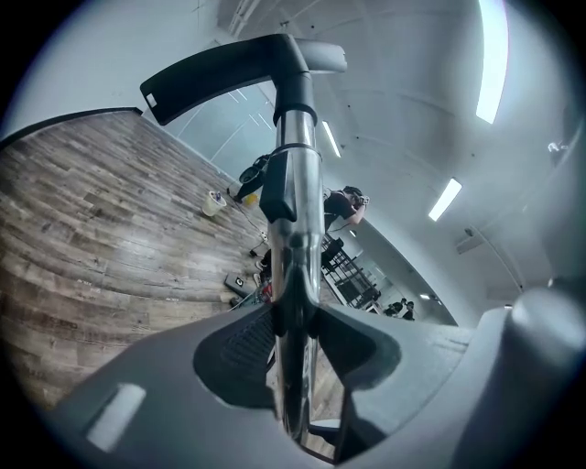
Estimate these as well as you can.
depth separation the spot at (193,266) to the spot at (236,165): 2.86 m.
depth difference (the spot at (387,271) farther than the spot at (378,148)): 1.48 m.
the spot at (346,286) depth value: 4.17 m.
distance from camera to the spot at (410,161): 2.46 m.
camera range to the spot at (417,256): 2.81 m.
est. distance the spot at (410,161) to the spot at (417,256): 2.37 m.
